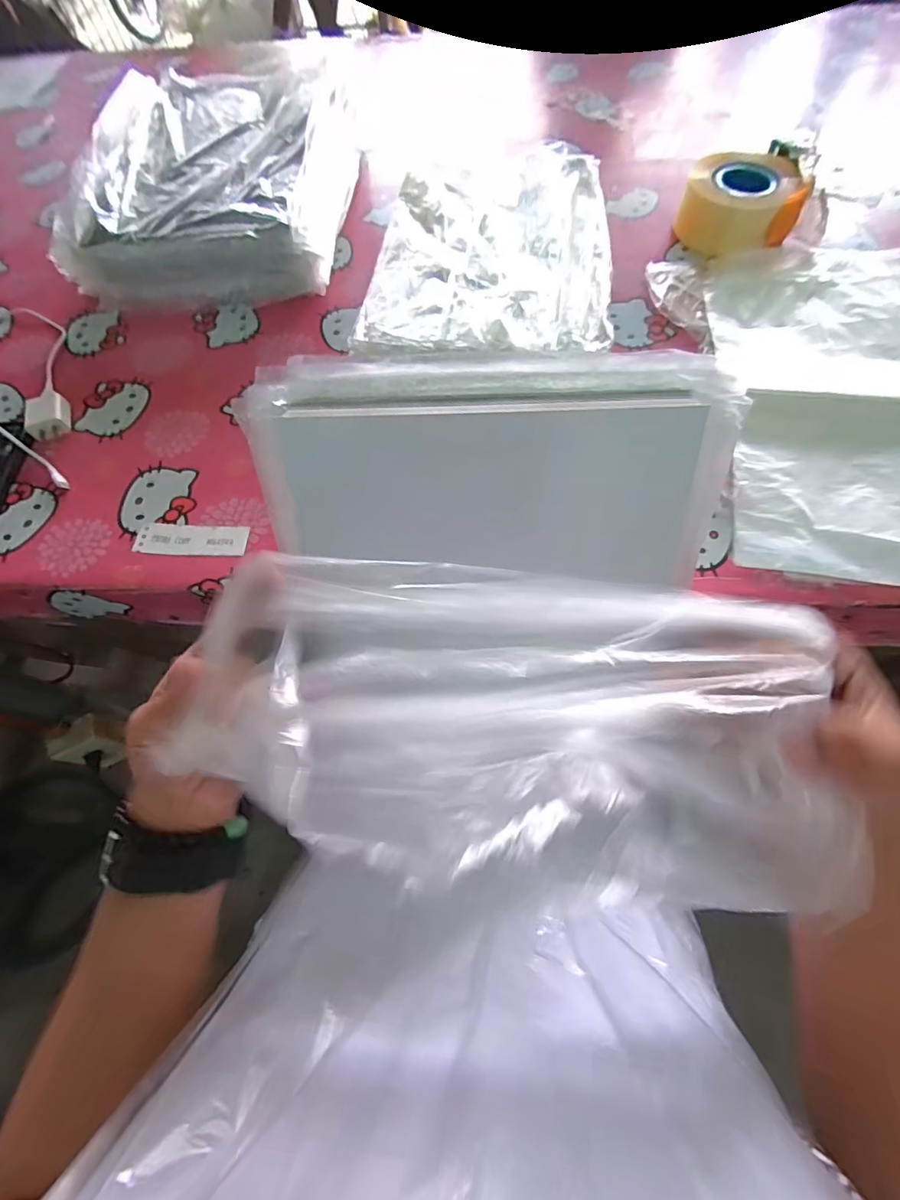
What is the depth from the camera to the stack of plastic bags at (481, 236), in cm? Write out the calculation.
Edges: (350, 339), (613, 339)
Real span across the line of sight ≈ 30.9 cm
Span in pixels = 613 − 350 = 263 px
Focal length ≈ 470 px
Distance from the camera = focal length × real span / span in pixels = 470 × 30.9 / 263 = 55.2 cm
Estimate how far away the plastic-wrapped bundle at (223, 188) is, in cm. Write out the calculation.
Edges: (67, 188), (356, 188)
Real span across the line of sight ≈ 37.5 cm
Span in pixels = 356 − 67 = 289 px
Distance from the camera = focal length × real span / span in pixels = 470 × 37.5 / 289 = 61.0 cm
